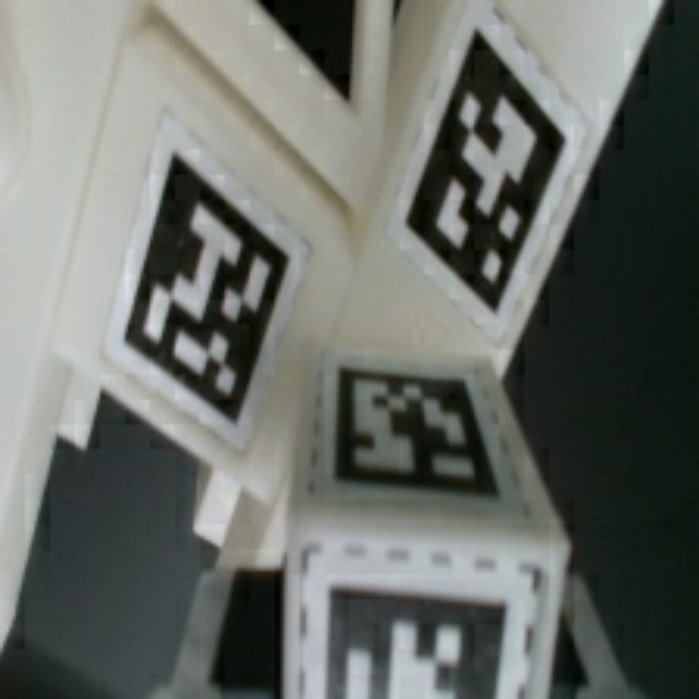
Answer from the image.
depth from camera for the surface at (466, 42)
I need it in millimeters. about 76 mm
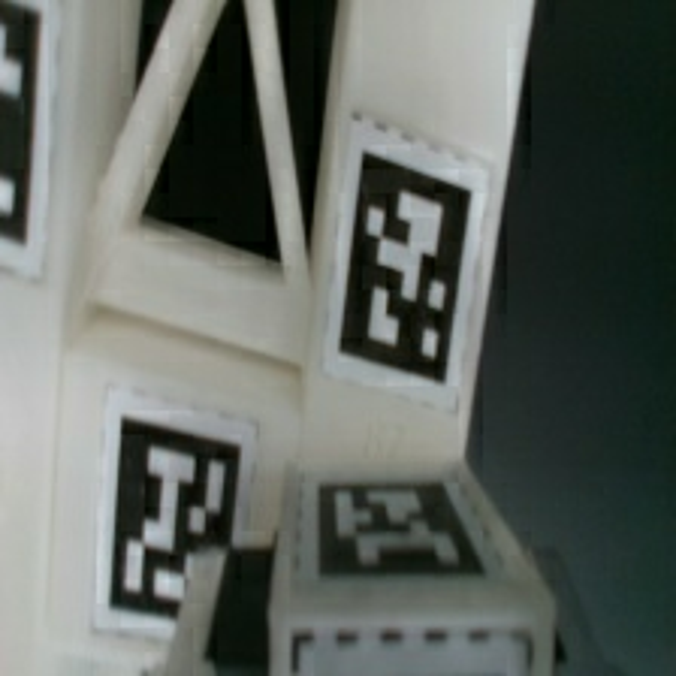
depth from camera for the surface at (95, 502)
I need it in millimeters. about 81 mm
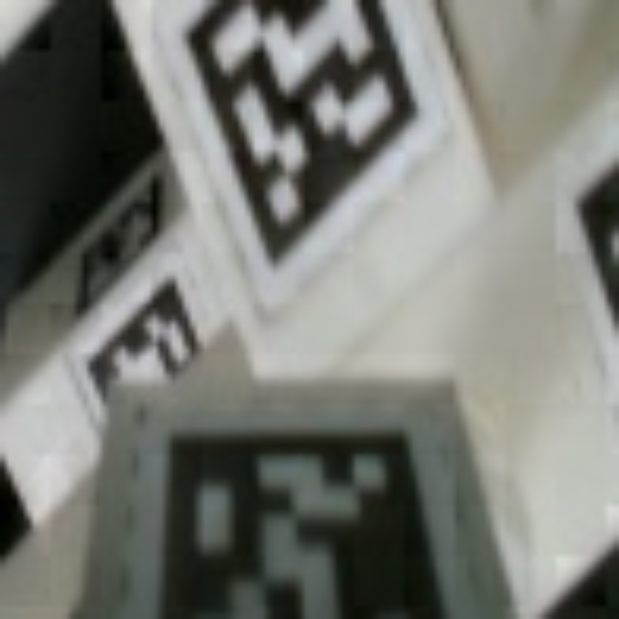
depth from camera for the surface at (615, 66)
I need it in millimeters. about 121 mm
